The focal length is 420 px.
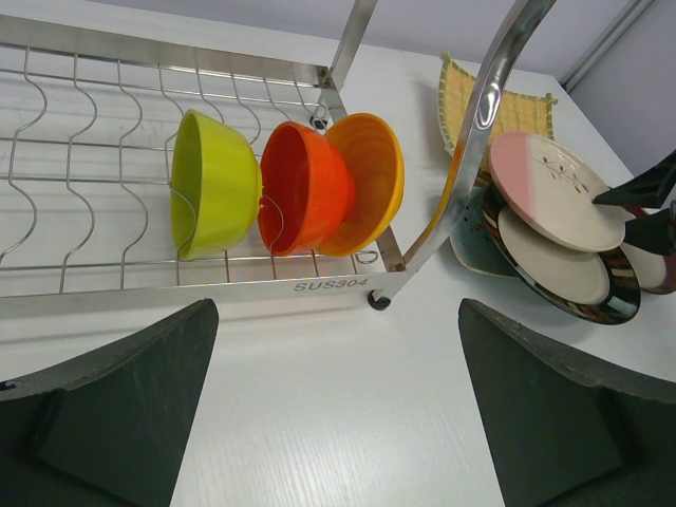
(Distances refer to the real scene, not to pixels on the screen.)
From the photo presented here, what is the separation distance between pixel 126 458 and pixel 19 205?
0.360 metres

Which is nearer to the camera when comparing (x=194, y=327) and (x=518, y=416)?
(x=518, y=416)

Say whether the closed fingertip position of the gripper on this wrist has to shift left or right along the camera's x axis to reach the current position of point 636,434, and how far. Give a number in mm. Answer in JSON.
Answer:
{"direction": "right", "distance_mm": 45}

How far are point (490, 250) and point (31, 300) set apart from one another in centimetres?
45.6

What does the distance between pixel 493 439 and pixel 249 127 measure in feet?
1.486

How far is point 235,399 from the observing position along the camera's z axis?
328mm

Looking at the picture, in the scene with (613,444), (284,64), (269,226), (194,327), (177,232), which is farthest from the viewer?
(284,64)

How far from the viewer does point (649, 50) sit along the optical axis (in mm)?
806

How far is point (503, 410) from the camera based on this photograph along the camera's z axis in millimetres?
110

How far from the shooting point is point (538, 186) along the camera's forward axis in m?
0.549

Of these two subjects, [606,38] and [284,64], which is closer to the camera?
[284,64]

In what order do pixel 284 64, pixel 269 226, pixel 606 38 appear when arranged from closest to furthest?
pixel 269 226
pixel 284 64
pixel 606 38

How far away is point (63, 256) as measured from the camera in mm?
343

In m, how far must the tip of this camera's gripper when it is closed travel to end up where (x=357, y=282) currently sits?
0.202

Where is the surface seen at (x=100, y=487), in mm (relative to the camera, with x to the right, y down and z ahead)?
(-46, 44, 79)

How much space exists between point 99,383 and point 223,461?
0.853ft

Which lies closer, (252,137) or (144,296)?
(144,296)

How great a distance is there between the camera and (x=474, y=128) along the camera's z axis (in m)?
0.284

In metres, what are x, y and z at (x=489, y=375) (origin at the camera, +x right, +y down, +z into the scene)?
(0.043, 0.034, 0.120)

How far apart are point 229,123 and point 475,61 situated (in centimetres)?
58.5

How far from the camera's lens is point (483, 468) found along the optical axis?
36.8 cm

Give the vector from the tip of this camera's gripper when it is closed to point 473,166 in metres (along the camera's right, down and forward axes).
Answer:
(0.098, -0.085, 0.148)

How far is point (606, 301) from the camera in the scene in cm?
47.6

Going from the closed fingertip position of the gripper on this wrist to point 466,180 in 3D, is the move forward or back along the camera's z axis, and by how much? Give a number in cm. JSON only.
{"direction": "forward", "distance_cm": 15.2}

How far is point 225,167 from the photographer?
0.279m

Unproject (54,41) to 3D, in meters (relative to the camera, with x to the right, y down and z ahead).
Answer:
(-0.275, -0.210, 0.395)

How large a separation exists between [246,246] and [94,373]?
317mm
